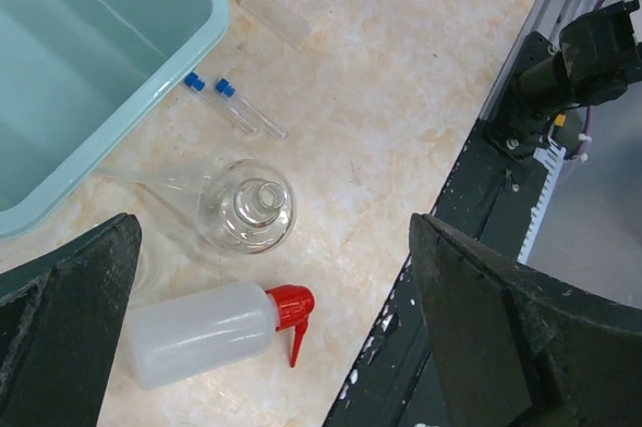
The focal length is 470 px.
To center the gripper on the teal bin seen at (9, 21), go left or right?
1) left
2) right

1)

From the wrist camera, does the squeeze bottle show up left or right of the gripper?
1) right
2) left

2)

Project the fingertip-to-teal bin vector onto the approach axis: how long is it?
1) 26.9 cm
2) 16.6 cm

1)

fingertips to the squeeze bottle, forward component along the gripper's axis only?
1) 7.8 cm
2) 4.4 cm

2)

